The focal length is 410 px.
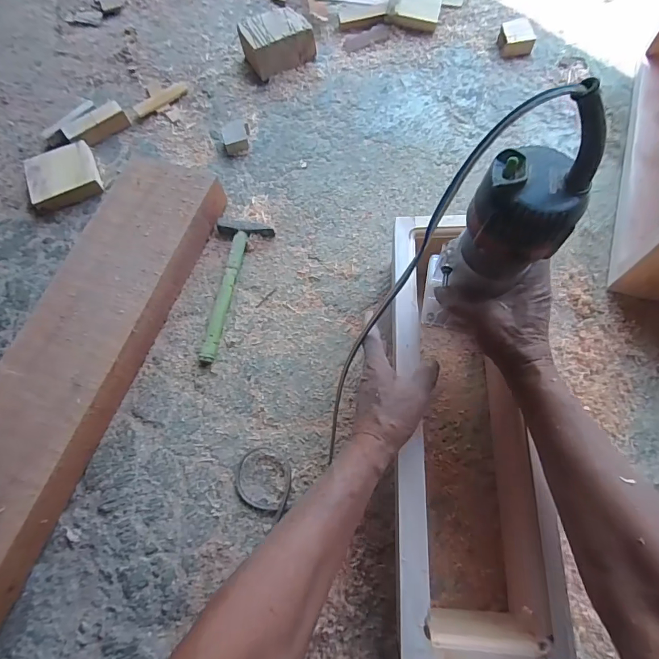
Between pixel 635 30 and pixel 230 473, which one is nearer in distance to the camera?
pixel 230 473

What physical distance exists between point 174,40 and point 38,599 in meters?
1.01

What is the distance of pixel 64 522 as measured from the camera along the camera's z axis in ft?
1.75

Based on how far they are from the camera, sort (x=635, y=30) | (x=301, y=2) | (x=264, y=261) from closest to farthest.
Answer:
1. (x=264, y=261)
2. (x=635, y=30)
3. (x=301, y=2)

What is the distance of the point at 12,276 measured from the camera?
0.68 metres

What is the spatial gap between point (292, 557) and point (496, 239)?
0.28 meters

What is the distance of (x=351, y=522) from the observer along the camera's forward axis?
34.8cm

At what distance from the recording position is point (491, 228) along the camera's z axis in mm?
307

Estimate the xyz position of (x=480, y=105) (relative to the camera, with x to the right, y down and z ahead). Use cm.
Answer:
(27.1, -40.1, 73.7)

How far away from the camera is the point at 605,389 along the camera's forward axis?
53.0cm

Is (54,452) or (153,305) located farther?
(153,305)

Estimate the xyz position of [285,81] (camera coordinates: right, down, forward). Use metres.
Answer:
(-0.084, -0.475, 0.795)

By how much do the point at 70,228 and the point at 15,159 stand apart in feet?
0.71

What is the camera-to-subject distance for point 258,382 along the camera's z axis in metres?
0.58

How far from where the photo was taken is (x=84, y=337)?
0.56 m

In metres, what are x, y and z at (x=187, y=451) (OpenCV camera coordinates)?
(-0.193, 0.166, 0.555)

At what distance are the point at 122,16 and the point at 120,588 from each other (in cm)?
110.0

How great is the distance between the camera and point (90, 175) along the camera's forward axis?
732 mm

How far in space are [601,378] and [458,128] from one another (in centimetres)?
47.6

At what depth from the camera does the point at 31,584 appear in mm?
509

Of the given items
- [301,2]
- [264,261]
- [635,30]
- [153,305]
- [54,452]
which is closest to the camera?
[54,452]

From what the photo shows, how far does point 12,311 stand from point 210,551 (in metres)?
0.49

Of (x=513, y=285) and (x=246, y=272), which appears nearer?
(x=513, y=285)
